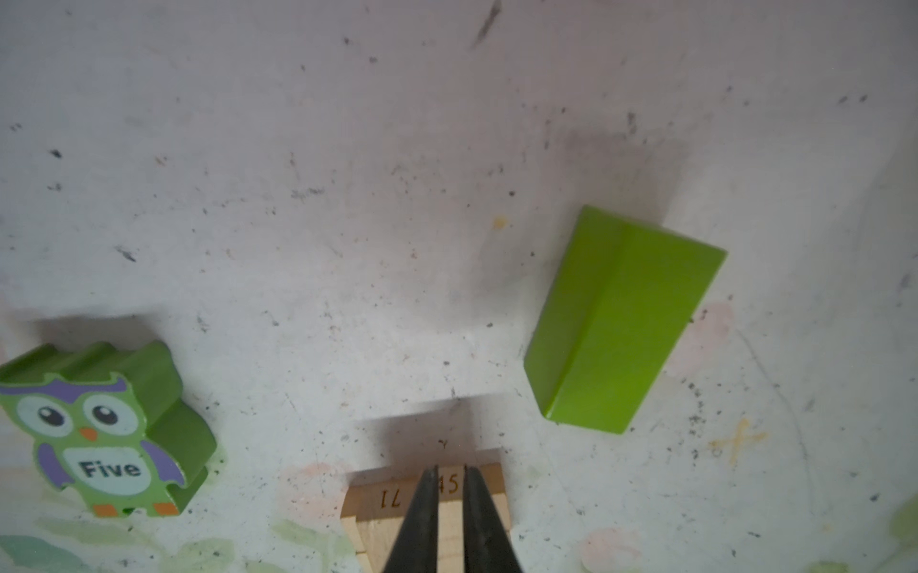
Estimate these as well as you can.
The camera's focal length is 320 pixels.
[request] In a straight line, how far is the lime-green block at x=636, y=275 from the fingertips in millimeters?
[reply] ~76 millimeters.
